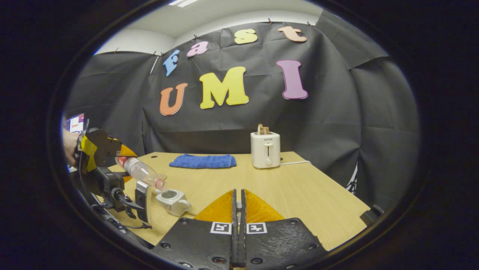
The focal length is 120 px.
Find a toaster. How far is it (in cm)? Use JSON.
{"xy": [265, 149], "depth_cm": 48.6}
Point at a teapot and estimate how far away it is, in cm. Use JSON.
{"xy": [172, 201], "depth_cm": 17.9}
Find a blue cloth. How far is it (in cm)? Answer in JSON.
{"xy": [203, 161], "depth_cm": 58.9}
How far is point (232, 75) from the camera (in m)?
0.716
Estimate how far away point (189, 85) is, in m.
0.825
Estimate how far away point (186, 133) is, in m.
0.832
